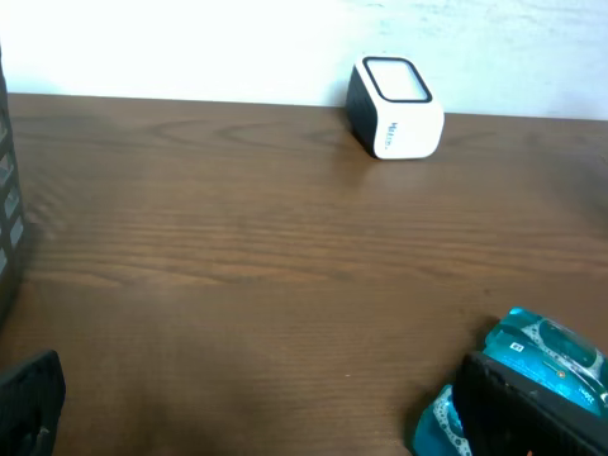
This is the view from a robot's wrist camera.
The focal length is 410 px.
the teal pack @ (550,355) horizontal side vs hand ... Right.
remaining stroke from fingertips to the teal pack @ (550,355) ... 8.4 centimeters.
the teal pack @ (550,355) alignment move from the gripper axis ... Right 14.7 centimeters, down 7.4 centimeters.
